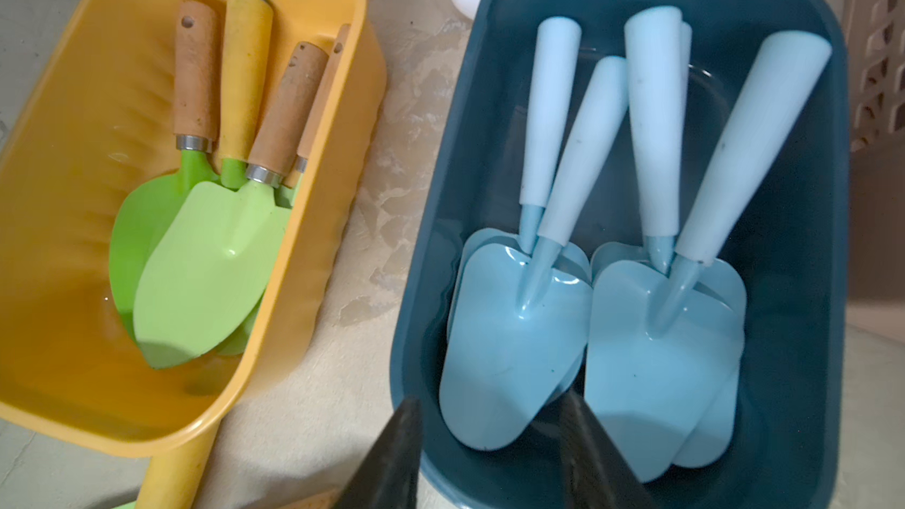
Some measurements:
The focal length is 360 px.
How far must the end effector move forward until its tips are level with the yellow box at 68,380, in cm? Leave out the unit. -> 5.9
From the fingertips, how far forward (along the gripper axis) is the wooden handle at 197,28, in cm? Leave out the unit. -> 18.6
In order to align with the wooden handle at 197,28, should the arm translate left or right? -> left
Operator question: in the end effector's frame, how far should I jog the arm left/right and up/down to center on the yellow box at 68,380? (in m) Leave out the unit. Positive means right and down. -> -0.204, 0.054
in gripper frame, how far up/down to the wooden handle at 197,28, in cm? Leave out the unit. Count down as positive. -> -8.7
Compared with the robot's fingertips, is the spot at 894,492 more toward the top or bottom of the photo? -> bottom
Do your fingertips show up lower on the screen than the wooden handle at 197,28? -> yes
